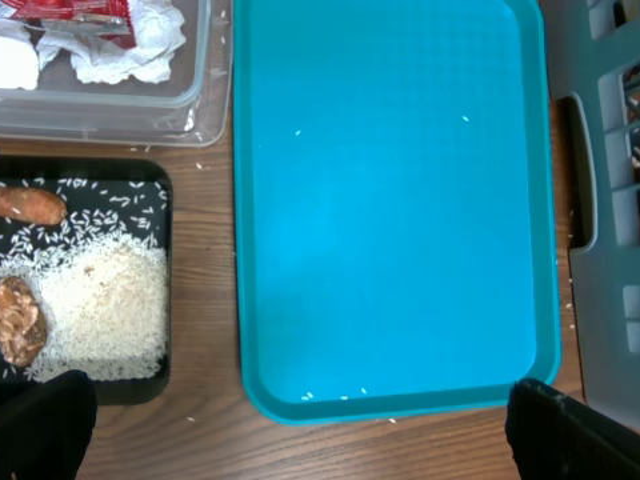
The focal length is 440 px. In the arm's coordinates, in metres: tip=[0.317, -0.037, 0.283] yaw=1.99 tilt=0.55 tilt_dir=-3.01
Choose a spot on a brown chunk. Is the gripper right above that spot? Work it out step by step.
Brown chunk: pixel (15, 322)
Going straight down, the gripper lands at: (243, 303)
Offset right in the image ~ -0.174 m
Offset up in the image ~ -0.014 m
Image right, in the arm's axes = (cos(yaw), sin(yaw)) = (cos(1.99), sin(1.99)) = (-0.407, 0.913)
Image up, in the arm's axes = (-sin(yaw), cos(yaw)) = (-0.913, -0.407)
Move = offset right * image right + offset up * image up = -0.174 * (-0.407, 0.913) + (-0.014) * (-0.913, -0.407) = (0.084, -0.153) m
Goal = tip + move = (0.317, -0.037) + (0.084, -0.153) = (0.401, -0.190) m
Distance to move = sqrt(0.084**2 + (-0.153)**2) = 0.175 m
Lined up (within 0.02 m)? 0.175 >= 0.02, so no
